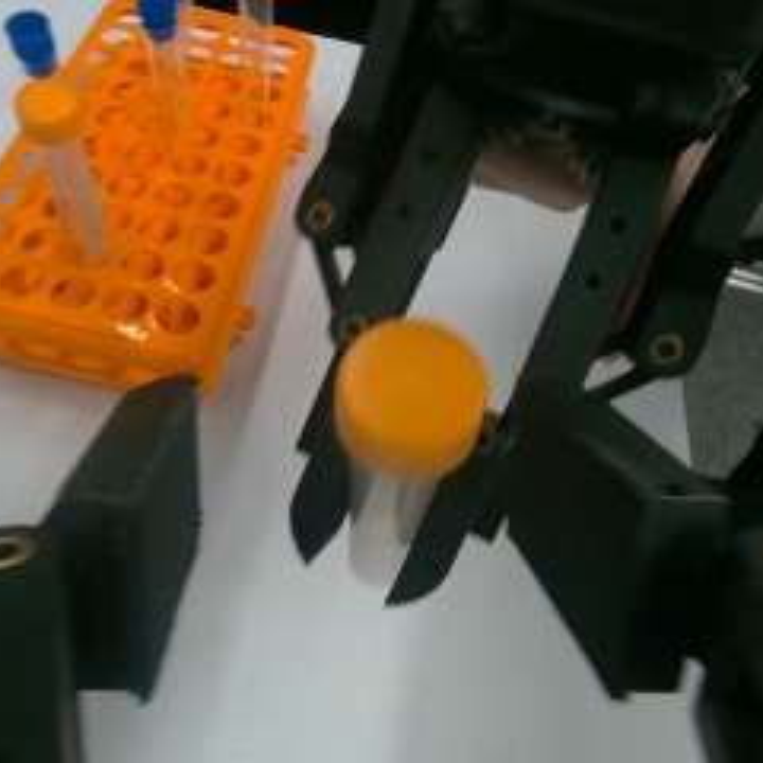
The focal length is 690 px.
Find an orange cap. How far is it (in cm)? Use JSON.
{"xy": [411, 383], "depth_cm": 10.1}
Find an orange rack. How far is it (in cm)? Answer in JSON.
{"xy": [131, 322], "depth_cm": 27.7}
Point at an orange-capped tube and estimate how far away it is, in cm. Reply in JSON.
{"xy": [52, 112], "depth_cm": 21.9}
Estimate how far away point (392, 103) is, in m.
0.132
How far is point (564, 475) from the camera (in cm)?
8.5
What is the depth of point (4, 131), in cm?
39.8
